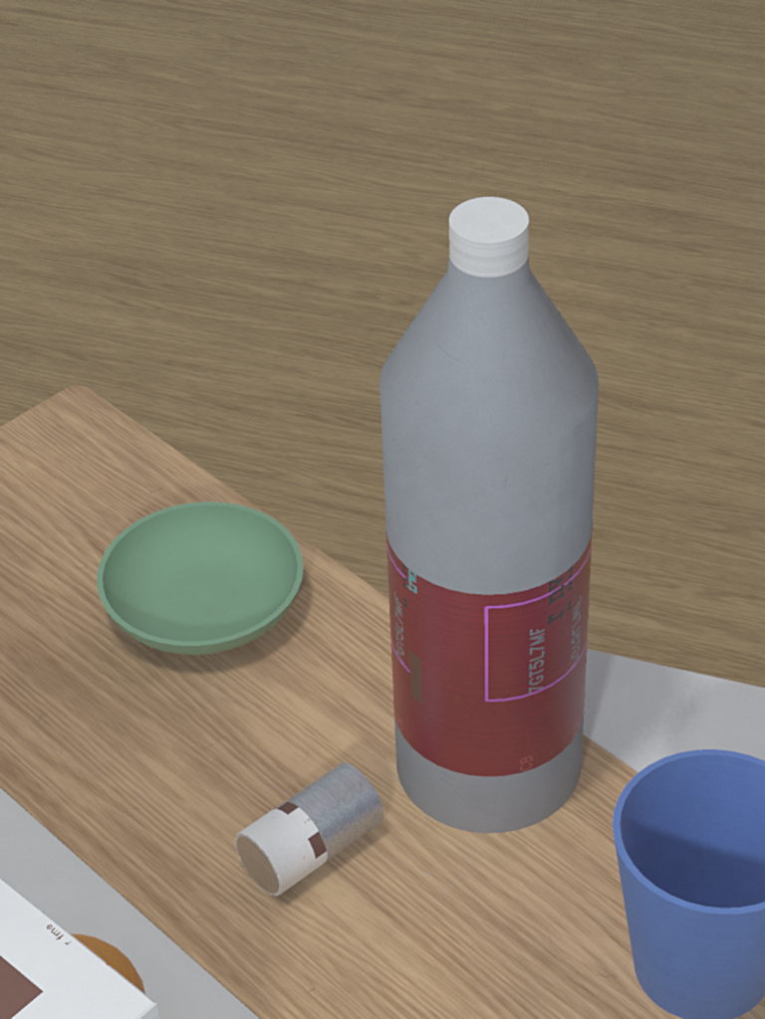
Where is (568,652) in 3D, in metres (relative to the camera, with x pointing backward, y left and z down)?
(-0.934, -0.080, 0.062)

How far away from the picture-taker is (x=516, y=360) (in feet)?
2.720

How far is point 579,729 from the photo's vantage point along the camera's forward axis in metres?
0.987

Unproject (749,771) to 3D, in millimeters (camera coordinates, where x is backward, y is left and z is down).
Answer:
(-903, -153, 110)

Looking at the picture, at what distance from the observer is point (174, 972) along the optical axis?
944 mm

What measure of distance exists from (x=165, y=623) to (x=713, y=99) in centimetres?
190.3

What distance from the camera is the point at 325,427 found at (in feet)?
7.739

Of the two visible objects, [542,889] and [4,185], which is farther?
[4,185]

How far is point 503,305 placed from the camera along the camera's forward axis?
0.823 m

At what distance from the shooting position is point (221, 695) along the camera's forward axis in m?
1.063

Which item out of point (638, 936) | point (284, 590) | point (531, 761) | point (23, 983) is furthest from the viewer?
point (284, 590)

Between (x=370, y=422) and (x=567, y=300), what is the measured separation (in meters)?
0.311

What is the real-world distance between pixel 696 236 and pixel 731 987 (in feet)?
5.904

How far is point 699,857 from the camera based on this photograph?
0.937m

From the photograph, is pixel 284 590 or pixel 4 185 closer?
pixel 284 590

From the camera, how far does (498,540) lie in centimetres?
86.9

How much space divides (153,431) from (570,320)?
49.9 cm
